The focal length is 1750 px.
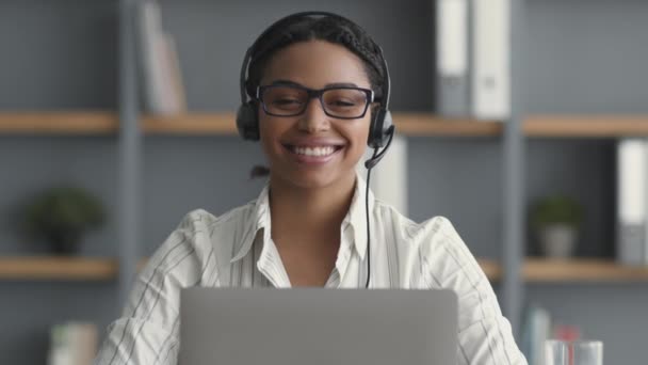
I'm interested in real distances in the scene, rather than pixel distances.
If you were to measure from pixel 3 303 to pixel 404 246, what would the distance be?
322 centimetres

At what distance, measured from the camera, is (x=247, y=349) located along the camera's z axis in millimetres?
1795

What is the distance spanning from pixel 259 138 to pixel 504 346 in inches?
23.3

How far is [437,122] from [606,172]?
68 cm

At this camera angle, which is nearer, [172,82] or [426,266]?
[426,266]

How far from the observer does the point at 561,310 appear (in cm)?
558

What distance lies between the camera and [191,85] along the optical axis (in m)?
5.63

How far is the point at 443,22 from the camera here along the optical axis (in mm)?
5060

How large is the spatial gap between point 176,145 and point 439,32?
104 cm

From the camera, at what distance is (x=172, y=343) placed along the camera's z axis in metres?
2.53

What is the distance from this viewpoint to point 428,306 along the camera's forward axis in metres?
1.80

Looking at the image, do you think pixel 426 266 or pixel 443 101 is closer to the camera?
pixel 426 266

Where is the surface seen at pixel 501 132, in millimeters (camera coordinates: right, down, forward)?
(528, -147, 5210)

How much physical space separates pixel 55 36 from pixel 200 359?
3977 mm

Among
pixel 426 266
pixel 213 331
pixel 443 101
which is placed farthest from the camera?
pixel 443 101

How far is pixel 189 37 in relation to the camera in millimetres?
5636

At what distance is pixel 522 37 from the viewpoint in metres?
5.62

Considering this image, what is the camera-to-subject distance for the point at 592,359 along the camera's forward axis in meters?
2.04

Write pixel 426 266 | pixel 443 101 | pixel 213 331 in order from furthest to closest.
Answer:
pixel 443 101, pixel 426 266, pixel 213 331

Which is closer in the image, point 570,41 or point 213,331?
point 213,331

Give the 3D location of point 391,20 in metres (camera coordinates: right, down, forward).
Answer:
(0.21, -0.51, 5.56)

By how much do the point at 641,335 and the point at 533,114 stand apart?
779mm

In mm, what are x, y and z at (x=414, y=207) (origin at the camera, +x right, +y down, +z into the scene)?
(290, 81, 5643)
